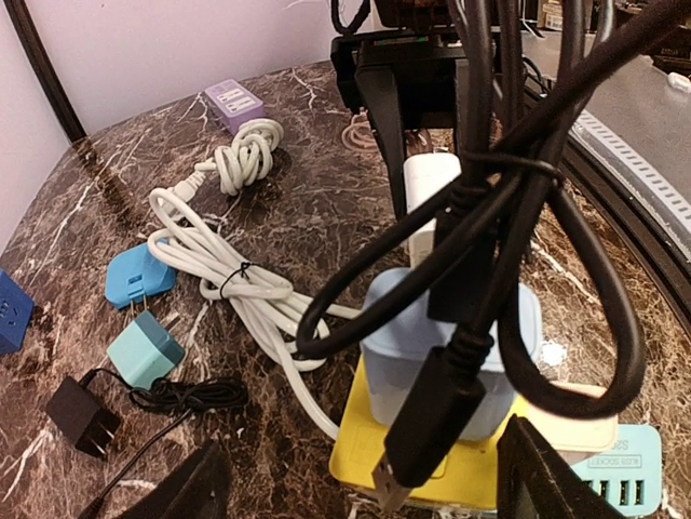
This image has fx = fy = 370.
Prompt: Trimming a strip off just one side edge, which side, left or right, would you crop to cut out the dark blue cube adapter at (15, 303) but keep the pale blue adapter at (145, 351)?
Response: left

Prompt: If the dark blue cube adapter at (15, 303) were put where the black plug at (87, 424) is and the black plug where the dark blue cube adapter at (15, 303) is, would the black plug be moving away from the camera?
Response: yes

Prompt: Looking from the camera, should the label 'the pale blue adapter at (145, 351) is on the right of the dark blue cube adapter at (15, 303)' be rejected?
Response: no

